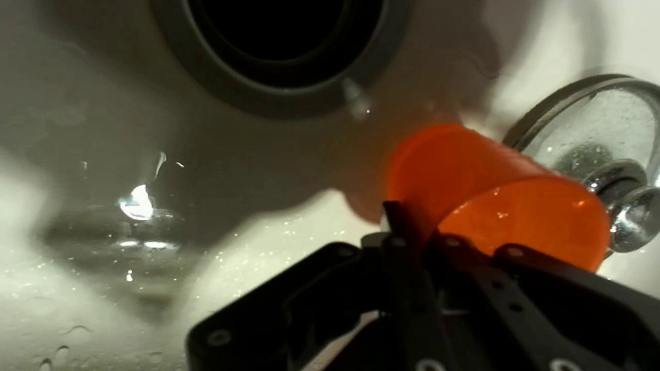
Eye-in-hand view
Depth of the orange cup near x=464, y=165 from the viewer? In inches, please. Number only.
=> 5.8
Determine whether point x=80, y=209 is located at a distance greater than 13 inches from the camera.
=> No.
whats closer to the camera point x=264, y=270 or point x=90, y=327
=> point x=90, y=327
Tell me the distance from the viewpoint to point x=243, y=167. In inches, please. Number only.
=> 7.2
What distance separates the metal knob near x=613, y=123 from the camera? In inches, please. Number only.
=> 9.2
